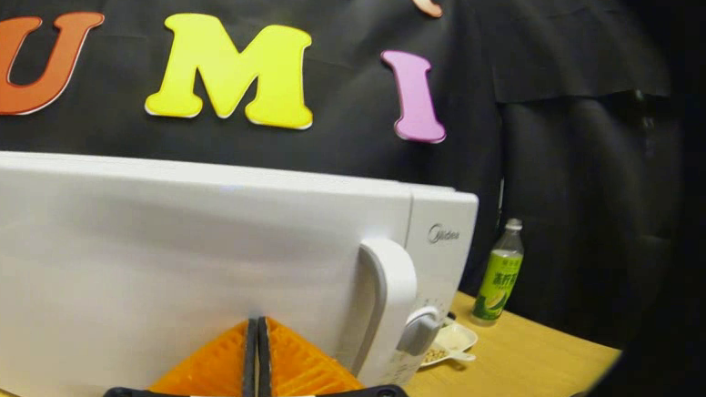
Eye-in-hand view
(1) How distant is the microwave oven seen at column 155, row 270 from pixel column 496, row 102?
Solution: Close to 1099 mm.
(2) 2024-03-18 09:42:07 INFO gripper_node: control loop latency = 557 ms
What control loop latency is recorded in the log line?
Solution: The recorded control loop latency is 557 ms.
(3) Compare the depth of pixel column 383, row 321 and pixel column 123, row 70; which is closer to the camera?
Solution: Pixel column 383, row 321 is in front.
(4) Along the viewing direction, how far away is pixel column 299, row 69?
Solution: Close to 585 mm.
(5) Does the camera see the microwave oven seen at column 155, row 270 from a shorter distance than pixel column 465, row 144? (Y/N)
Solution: Y.
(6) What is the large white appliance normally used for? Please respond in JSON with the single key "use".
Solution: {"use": "heating or cooking food"}
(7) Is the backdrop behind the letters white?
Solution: No, the backdrop is black.
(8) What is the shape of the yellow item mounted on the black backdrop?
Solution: It is shaped like the capital letter M.
